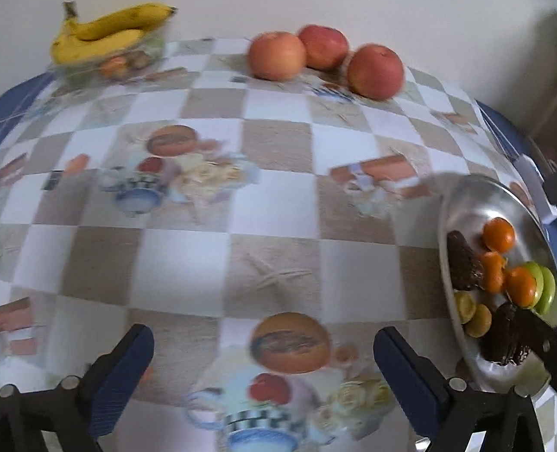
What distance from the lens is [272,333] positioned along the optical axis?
0.518 ft

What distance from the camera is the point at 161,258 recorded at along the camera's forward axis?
0.174 metres

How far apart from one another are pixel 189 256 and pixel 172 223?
0.032 m

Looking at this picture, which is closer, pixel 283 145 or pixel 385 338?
pixel 385 338

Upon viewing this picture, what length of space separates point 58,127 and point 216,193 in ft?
0.827

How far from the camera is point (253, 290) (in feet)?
0.560

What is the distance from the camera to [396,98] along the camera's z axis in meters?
0.325

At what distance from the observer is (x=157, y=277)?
0.545ft

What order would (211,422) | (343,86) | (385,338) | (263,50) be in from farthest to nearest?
1. (343,86)
2. (263,50)
3. (211,422)
4. (385,338)

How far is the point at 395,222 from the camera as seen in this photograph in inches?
8.36

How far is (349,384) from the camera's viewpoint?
14.5 centimetres

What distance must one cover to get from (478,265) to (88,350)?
0.984 ft

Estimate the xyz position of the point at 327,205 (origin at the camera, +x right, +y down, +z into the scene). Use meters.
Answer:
(0.039, -0.016, 0.211)

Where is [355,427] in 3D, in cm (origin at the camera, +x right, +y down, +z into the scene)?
(5.3, 12.8, 13.0)

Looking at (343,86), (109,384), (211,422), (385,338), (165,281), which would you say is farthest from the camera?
(343,86)

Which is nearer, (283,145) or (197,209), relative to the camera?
(197,209)

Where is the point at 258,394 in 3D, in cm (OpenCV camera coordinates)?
(-1.1, 10.2, 13.7)

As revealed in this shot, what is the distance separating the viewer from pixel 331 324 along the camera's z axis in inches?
6.50

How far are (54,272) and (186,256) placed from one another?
11.7 centimetres

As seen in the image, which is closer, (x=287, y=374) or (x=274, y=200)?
(x=287, y=374)

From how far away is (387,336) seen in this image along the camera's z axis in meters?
0.093

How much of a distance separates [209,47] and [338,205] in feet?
1.125

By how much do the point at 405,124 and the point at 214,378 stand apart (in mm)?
322
